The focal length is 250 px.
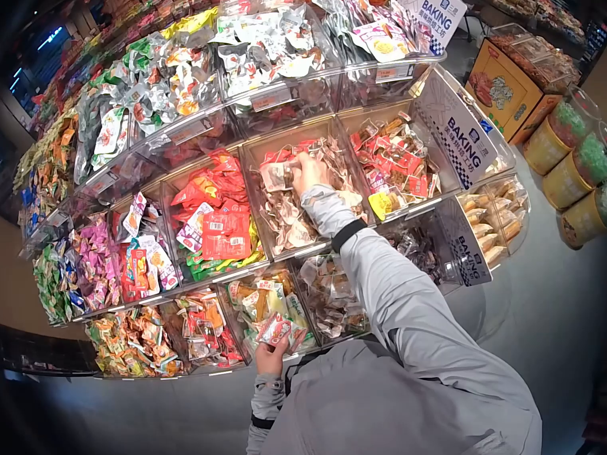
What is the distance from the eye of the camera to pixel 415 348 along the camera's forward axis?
23.3cm

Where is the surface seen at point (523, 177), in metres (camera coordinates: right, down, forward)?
(2.158, -0.478, 1.666)

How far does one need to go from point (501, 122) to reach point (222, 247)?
253.7cm

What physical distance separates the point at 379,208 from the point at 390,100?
12.52 inches

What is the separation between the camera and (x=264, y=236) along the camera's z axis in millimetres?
561

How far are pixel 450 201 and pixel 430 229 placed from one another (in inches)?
7.36

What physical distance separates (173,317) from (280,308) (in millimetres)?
410

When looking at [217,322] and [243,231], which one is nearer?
[243,231]

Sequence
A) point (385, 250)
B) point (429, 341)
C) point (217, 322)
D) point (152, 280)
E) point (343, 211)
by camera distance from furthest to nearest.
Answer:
point (217, 322)
point (152, 280)
point (343, 211)
point (385, 250)
point (429, 341)

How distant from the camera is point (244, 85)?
0.451 meters

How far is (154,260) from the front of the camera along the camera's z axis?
22.60 inches

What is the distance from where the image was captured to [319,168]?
0.434 meters

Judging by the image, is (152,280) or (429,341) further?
(152,280)

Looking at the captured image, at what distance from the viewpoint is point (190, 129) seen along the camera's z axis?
1.423 ft

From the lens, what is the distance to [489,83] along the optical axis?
5.181 feet

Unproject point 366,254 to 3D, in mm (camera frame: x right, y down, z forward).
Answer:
(91, 40, 350)

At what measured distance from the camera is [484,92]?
171.6 centimetres

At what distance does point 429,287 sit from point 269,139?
0.504 meters

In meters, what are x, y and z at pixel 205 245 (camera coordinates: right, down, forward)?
(-0.242, 0.045, 0.569)

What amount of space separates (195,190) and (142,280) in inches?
11.77

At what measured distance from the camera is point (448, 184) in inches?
23.37

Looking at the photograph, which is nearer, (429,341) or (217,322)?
(429,341)

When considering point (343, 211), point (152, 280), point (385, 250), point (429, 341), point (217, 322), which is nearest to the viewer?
point (429, 341)
